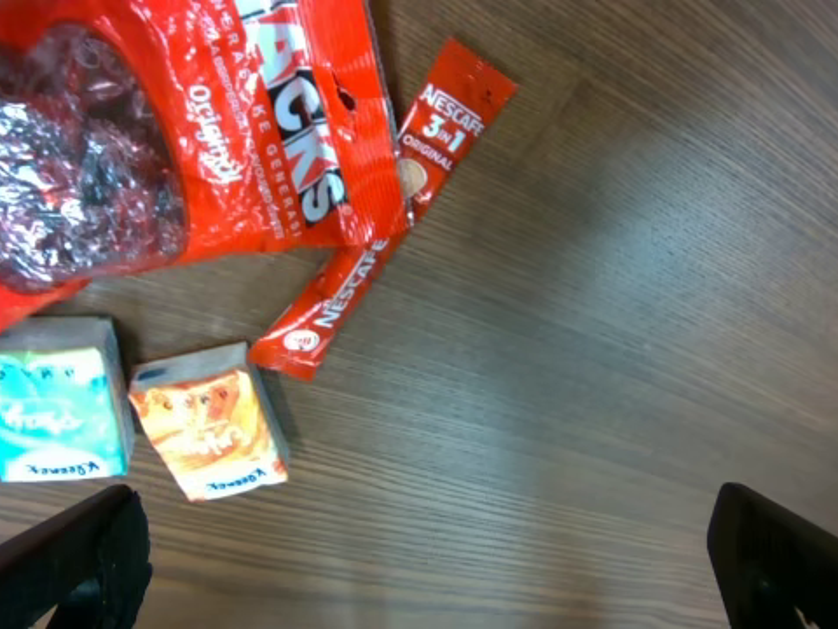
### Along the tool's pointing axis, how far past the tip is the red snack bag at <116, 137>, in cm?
10.1 cm ahead.

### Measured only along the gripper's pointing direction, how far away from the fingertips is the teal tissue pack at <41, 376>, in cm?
Around 11.3 cm forward.

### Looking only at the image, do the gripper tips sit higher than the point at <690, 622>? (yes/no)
Yes.

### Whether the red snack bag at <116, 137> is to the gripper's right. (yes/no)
no

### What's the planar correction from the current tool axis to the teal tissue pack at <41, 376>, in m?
It's 0.149 m left and 0.044 m down.

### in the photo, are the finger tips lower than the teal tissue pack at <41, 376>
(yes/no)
Yes.

